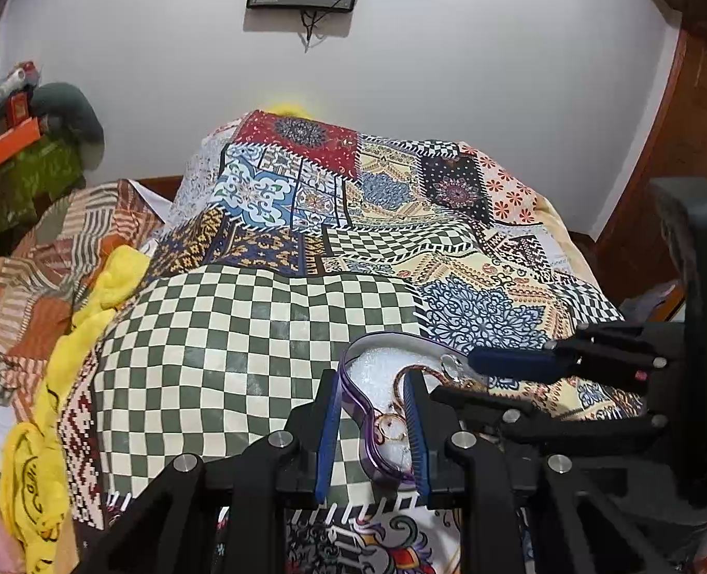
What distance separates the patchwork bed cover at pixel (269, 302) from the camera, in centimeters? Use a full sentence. The distance from the camera to the patchwork bed cover at pixel (269, 302) is 23.6 cm.
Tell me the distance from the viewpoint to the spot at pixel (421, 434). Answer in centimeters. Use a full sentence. From the lens, the spot at pixel (421, 434) is about 8.3 cm away.
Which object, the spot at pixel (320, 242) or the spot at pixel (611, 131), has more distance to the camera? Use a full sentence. Measured from the camera, the farther of the spot at pixel (320, 242) and the spot at pixel (611, 131) is the spot at pixel (611, 131).
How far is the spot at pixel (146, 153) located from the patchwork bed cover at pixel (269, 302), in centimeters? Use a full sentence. From the spot at pixel (146, 153) to the patchwork bed cover at pixel (269, 302) it is 141.3 cm.
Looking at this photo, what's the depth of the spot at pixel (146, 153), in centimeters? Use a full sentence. The distance between the lens and the spot at pixel (146, 153) is 113.8 cm.
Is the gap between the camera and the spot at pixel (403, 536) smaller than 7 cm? No
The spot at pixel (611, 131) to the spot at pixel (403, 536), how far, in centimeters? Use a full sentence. The segment joining the spot at pixel (611, 131) and the spot at pixel (403, 536) has a length of 216.6 cm.
